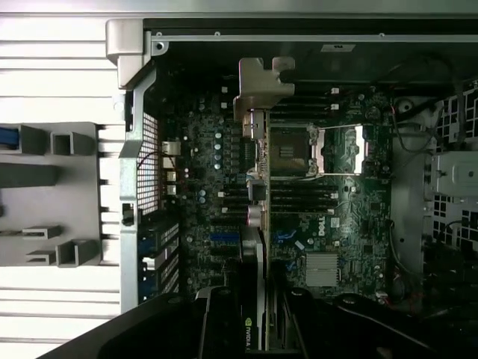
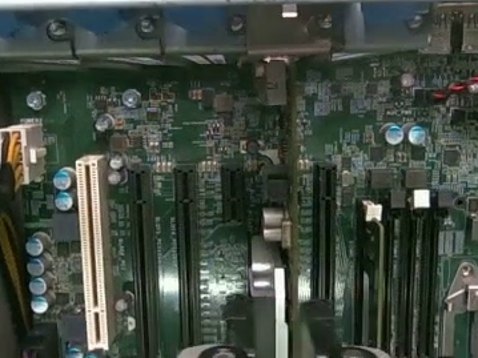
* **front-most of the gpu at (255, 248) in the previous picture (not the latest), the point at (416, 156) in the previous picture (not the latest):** gpu at (255, 248) in the previous picture (not the latest)
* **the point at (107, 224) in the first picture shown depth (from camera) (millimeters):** 429
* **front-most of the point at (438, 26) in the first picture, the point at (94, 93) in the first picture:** point at (438, 26) in the first picture
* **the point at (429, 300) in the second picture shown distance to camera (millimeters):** 245
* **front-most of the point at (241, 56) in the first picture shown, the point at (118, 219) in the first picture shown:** point at (241, 56) in the first picture shown
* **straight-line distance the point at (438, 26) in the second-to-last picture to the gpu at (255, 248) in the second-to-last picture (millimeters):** 254
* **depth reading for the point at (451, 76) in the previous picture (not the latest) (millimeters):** 335
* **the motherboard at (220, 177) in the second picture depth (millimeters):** 234
